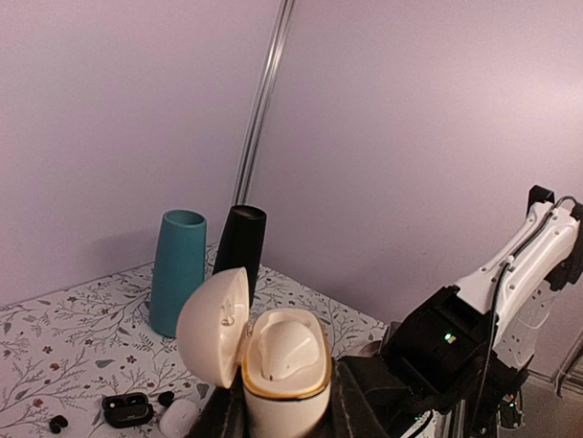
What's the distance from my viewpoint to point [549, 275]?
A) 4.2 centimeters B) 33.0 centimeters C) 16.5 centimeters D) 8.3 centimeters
B)
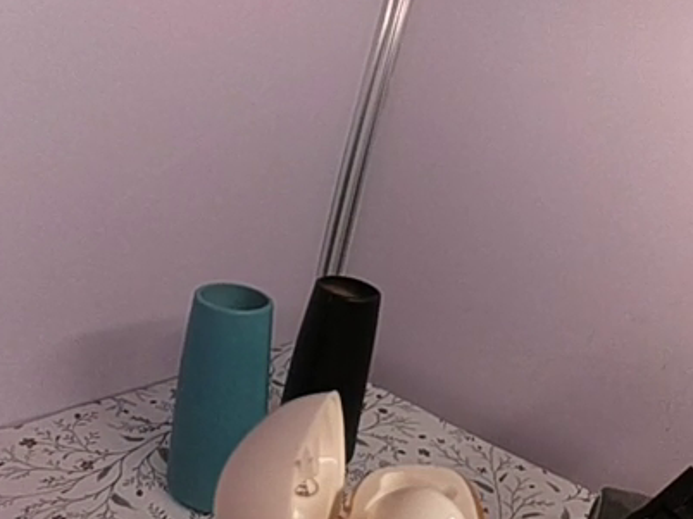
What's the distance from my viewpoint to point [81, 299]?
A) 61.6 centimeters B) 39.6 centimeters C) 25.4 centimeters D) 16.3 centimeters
A)
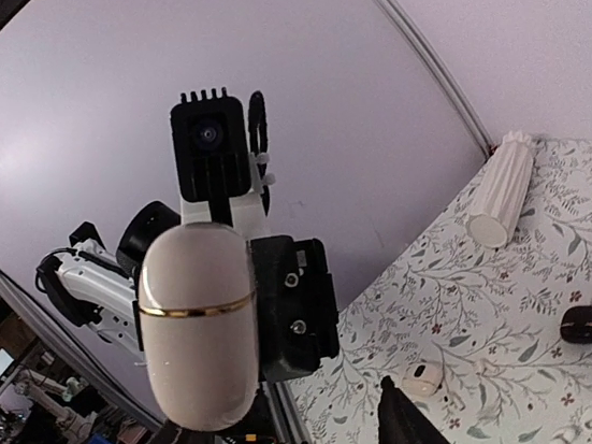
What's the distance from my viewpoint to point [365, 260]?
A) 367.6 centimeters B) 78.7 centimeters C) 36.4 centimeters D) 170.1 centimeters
B)
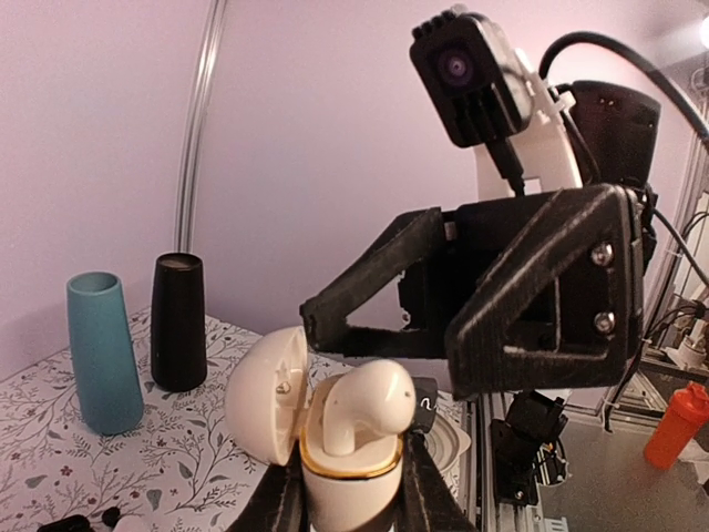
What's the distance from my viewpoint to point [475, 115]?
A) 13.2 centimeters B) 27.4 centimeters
A)
